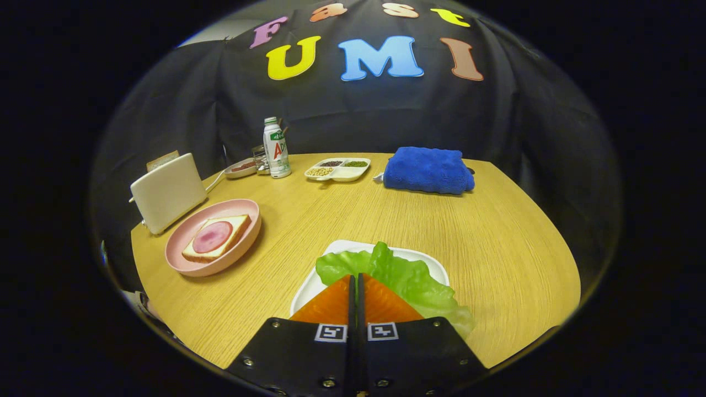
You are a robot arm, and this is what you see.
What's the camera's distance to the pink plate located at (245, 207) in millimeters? 300 mm
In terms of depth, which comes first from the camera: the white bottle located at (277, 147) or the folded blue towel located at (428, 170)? The folded blue towel
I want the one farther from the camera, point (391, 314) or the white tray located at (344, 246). The white tray located at (344, 246)
